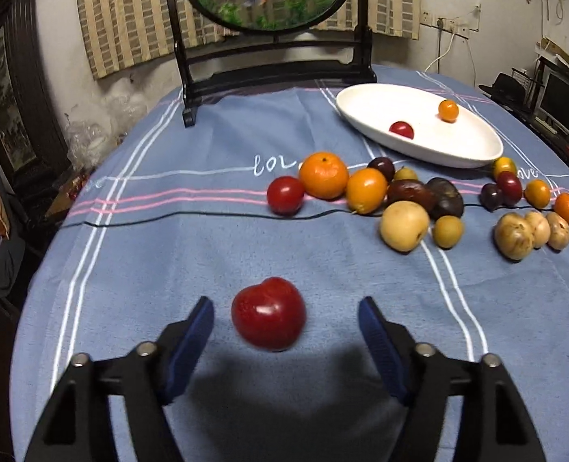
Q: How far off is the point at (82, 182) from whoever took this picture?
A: 788 mm
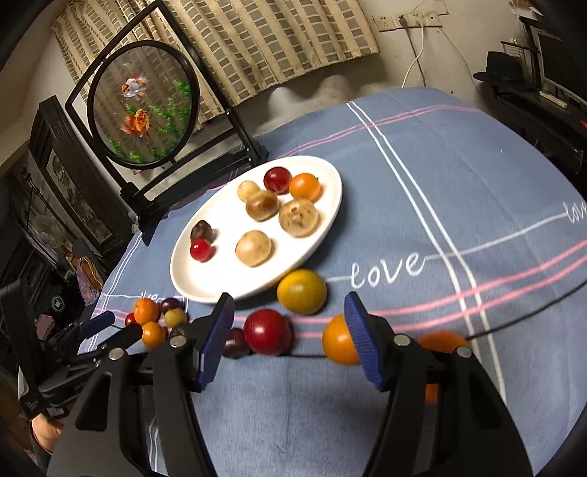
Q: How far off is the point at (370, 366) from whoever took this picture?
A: 74 mm
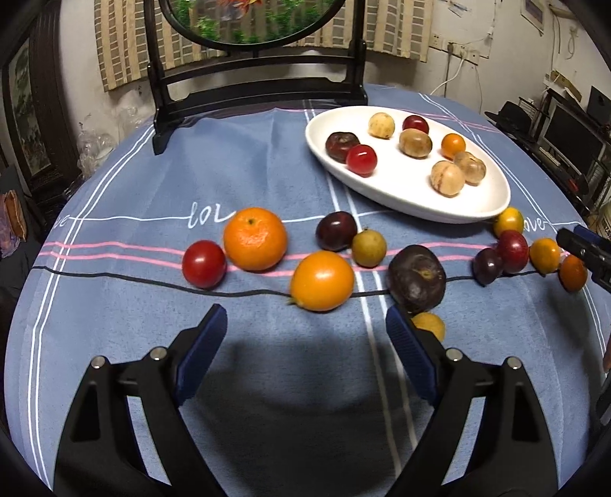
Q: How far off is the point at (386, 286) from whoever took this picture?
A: 156 mm
